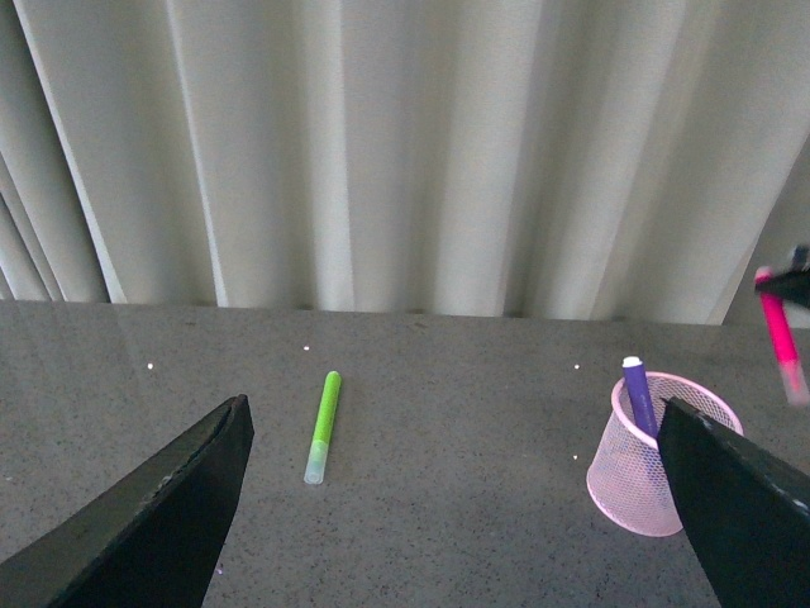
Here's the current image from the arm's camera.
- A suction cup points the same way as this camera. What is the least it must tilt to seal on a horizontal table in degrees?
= 59
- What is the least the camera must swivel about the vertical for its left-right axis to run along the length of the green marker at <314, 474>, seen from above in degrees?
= 88
